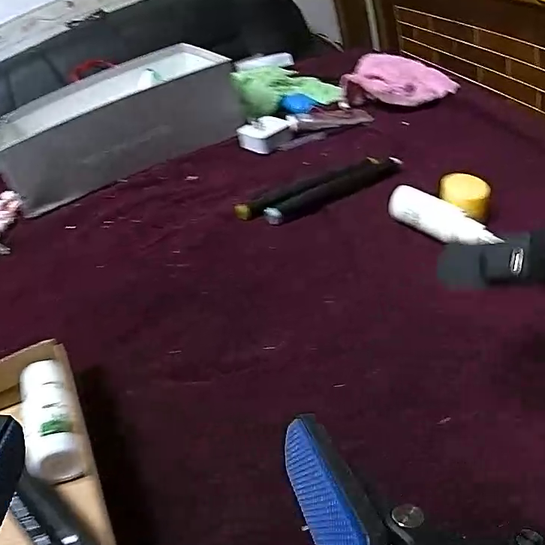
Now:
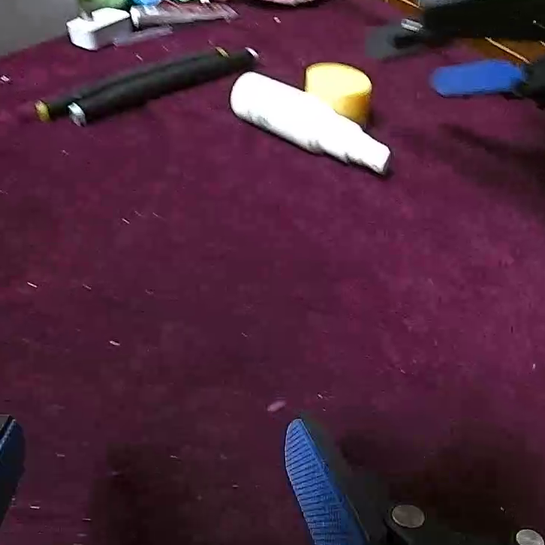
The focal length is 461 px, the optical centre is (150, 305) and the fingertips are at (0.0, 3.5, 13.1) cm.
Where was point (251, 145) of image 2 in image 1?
[409, 243]
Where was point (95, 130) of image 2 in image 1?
[288, 228]
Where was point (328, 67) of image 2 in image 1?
[457, 177]
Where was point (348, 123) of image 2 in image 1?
[475, 224]
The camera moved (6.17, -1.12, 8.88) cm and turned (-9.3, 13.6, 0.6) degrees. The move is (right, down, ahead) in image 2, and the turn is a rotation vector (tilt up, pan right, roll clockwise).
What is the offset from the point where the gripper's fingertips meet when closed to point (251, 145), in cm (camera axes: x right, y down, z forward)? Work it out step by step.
In image 1: (409, 243)
Lens distortion: too large to triangulate
Depth by eye ≈ 24.9 cm
Right of the camera ≈ 5.8 cm
Down from the camera ≈ -9.2 cm
Offset = (right, down, depth) − fingertips = (5.8, -9.2, 24.9) − (0.0, 3.5, 13.1) = (5.8, -12.7, 11.8) cm
Between the fingers? no
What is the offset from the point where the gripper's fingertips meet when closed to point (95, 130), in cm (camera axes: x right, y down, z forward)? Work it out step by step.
In image 1: (288, 228)
Lens distortion: too large to triangulate
Depth by eye ≈ 28.2 cm
Right of the camera ≈ -3.5 cm
Down from the camera ≈ -11.4 cm
Offset = (right, down, depth) − fingertips = (-3.5, -11.4, 28.2) − (0.0, 3.5, 13.1) = (-3.5, -14.9, 15.1) cm
Between the fingers? no
